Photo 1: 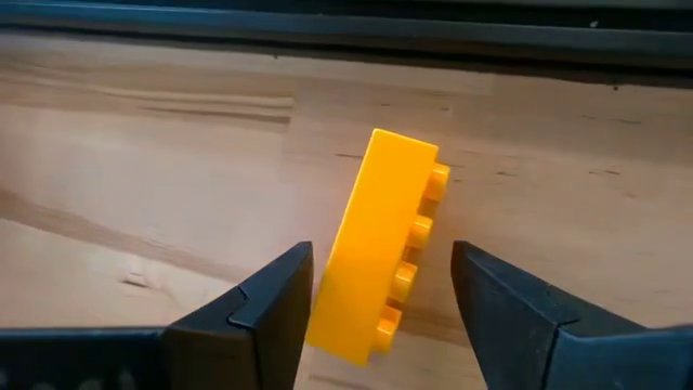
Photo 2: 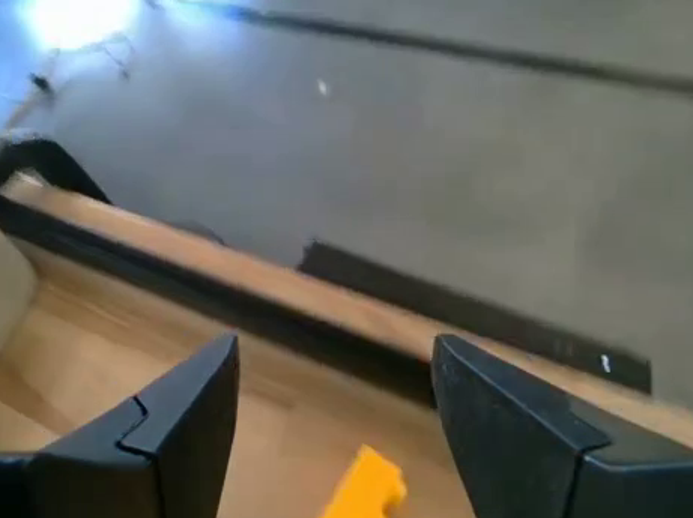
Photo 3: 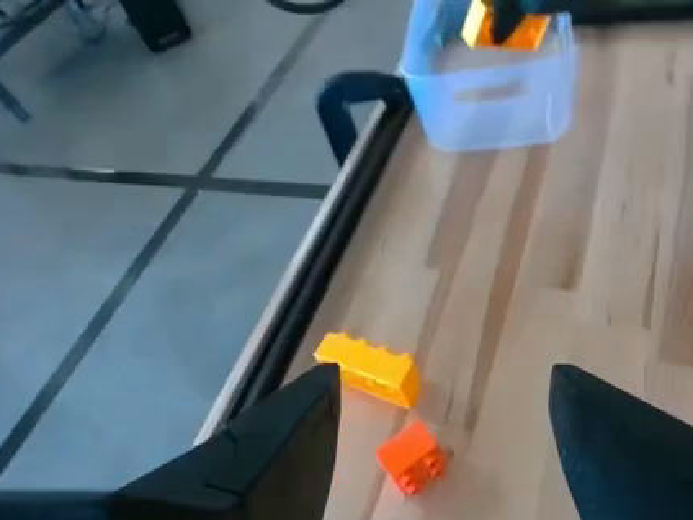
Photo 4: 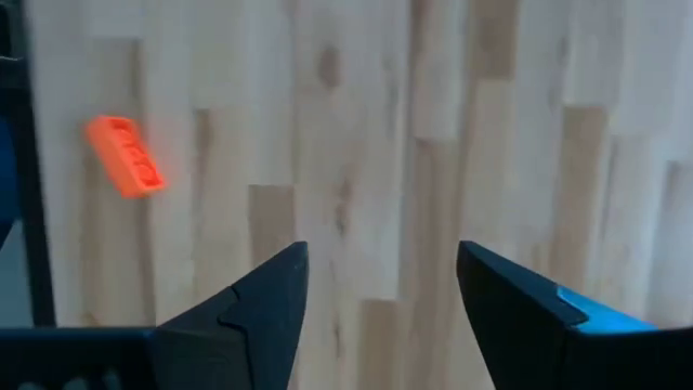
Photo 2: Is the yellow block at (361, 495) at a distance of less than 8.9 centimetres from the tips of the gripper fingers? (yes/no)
No.
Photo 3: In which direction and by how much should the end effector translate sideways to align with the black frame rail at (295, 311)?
My estimate is 9.3 centimetres to the left.
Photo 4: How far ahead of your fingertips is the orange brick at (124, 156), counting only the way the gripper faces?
16.9 centimetres ahead.
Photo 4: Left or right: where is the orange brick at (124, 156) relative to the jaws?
Left for the orange brick at (124, 156).
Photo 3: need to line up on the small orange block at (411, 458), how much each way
Roughly 0.8 centimetres to the left and 12.4 centimetres down.
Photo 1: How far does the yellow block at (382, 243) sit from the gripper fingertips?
I'd put it at 1.1 centimetres.
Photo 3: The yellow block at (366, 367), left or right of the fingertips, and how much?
3.5 centimetres to the left to line up with the yellow block at (366, 367).
